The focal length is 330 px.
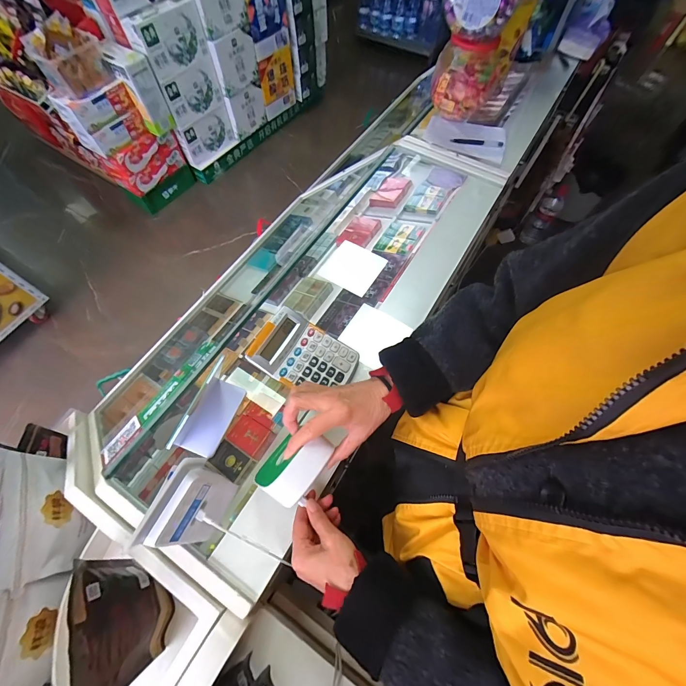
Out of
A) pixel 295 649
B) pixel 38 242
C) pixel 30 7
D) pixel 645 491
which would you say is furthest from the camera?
pixel 38 242

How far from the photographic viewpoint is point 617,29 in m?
0.96

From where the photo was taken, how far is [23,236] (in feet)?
6.84

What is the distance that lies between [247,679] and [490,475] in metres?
0.42

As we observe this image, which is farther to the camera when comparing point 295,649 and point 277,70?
point 277,70

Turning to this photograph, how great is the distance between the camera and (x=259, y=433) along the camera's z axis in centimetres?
62.5

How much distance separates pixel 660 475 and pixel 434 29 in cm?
289.7

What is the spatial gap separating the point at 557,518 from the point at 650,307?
0.13 meters

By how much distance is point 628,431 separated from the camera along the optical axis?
161mm

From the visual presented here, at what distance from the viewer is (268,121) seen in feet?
6.38

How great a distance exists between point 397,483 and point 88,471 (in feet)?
1.49

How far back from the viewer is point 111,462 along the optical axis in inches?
18.54

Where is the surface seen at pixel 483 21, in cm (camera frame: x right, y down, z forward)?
(24.9, -57.2, 58.2)

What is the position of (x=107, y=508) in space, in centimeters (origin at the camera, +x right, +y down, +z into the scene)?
(-30.7, 21.7, 42.9)

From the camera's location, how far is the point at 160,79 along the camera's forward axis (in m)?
1.40

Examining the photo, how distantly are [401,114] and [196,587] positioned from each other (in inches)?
56.00

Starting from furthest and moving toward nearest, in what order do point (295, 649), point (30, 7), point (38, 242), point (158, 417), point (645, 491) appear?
point (38, 242) → point (30, 7) → point (158, 417) → point (295, 649) → point (645, 491)

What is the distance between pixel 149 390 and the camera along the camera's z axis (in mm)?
788

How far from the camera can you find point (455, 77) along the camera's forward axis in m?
0.69

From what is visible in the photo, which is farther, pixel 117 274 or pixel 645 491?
pixel 117 274

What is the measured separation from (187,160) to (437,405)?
1.91 metres

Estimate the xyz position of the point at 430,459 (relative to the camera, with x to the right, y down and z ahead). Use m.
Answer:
(0.106, 0.142, 0.399)

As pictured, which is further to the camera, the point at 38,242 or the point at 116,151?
the point at 38,242
